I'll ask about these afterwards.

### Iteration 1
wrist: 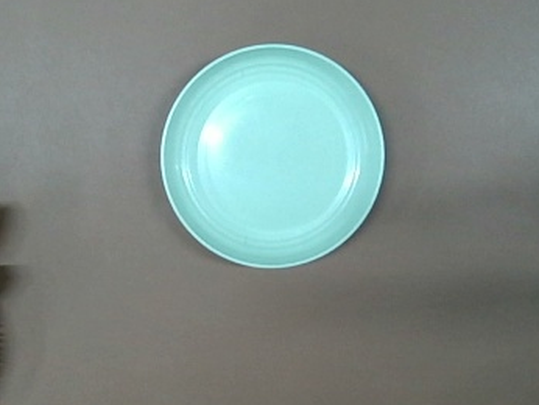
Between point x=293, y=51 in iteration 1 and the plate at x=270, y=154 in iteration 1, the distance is ninety-three millimetres.

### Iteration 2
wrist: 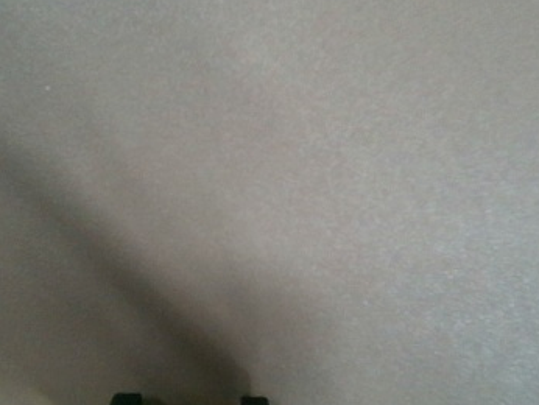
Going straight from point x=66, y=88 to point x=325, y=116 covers sixty-three millimetres.

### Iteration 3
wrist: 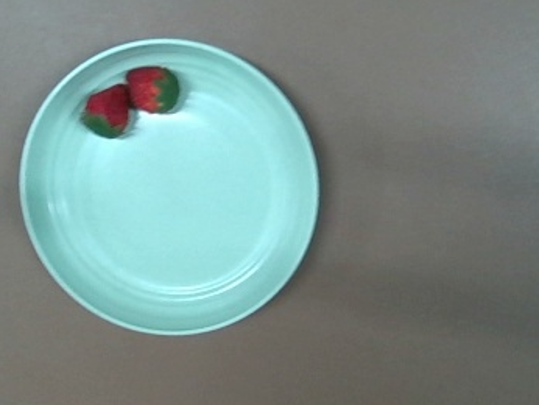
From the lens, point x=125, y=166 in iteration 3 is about four hundred thirteen millimetres away.
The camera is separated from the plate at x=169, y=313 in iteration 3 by four hundred twenty-two millimetres.
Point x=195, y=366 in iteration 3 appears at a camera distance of four hundred forty-seven millimetres.
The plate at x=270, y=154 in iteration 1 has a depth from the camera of five hundred fifty-nine millimetres.
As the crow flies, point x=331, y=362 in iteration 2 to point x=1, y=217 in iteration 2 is ninety-two millimetres.
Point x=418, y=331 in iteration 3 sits four hundred thirty-nine millimetres from the camera.
